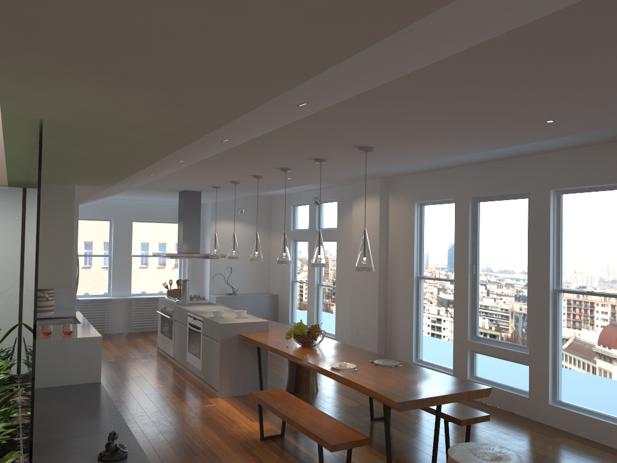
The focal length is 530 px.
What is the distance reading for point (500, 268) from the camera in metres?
5.96

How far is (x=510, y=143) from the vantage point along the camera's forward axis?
3.99m

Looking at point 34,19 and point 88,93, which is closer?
point 34,19

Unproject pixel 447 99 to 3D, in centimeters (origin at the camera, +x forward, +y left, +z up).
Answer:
(284, -74, 70)

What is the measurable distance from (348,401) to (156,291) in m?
5.80

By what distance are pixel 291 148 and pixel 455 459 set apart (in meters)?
2.58

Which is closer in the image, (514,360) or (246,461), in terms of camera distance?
(246,461)

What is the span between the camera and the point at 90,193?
238 inches

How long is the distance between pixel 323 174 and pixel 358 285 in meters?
2.58

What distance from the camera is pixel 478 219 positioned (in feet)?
20.5

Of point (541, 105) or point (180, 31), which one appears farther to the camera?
point (541, 105)

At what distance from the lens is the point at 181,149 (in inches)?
120

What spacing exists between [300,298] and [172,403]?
4.52m

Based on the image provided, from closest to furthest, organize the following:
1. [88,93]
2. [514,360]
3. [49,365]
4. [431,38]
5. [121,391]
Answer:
[431,38]
[88,93]
[49,365]
[514,360]
[121,391]

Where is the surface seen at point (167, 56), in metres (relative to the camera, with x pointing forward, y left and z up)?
(1.53, 0.40, 0.50)

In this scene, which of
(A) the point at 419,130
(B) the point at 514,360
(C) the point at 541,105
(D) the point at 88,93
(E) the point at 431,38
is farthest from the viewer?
(B) the point at 514,360

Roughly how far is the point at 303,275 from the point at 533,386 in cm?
525

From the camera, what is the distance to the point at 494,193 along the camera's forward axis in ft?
19.6

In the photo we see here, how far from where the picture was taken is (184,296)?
25.3 ft

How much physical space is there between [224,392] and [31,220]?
140 inches

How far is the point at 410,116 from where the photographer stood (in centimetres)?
322

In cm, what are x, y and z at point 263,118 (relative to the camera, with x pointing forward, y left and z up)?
(260, 22, 55)

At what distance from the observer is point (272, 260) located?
11029 millimetres
